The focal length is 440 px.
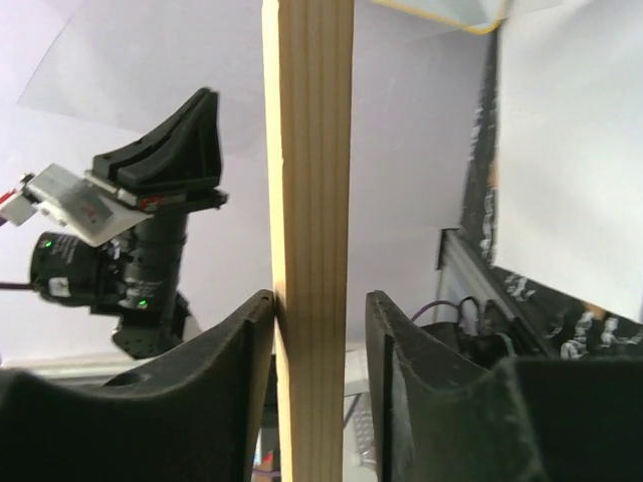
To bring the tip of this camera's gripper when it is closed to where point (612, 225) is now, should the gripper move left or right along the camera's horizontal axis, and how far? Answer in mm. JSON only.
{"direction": "right", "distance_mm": 291}

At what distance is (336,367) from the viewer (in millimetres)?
134

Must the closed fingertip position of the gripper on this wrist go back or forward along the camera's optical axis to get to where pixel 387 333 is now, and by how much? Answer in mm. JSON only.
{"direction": "back", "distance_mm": 51}

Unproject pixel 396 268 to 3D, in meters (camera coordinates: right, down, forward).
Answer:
(0.162, 0.059, 0.930)

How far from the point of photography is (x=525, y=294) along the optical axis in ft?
1.933

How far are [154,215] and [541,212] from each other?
453 mm

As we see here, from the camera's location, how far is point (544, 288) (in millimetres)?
544

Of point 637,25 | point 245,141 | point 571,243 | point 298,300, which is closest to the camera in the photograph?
point 298,300

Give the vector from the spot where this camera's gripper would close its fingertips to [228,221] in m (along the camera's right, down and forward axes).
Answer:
(-0.178, -0.057, 0.704)

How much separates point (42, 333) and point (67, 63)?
0.580 m

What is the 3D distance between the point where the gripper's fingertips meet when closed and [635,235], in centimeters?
38.0

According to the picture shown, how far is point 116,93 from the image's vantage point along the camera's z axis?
0.739m

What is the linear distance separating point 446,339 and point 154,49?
0.641 metres

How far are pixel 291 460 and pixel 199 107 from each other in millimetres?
334

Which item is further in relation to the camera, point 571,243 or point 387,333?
point 571,243

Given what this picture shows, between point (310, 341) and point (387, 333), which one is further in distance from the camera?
point (310, 341)

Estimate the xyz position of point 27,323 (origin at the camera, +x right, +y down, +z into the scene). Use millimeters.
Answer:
(-625, 177, 947)

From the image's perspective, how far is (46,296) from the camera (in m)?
0.398

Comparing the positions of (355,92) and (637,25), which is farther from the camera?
(355,92)

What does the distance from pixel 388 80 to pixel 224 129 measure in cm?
30.0

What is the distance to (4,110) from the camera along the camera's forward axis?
29.01 inches

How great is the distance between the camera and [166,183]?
36.9 cm

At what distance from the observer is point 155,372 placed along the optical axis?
0.251ft

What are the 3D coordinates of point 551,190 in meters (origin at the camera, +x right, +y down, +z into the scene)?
(0.282, -0.062, 0.520)

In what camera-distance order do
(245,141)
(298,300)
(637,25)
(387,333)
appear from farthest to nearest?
(245,141) > (637,25) > (298,300) > (387,333)

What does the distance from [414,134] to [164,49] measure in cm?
45.0

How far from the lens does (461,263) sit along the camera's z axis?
0.820 meters
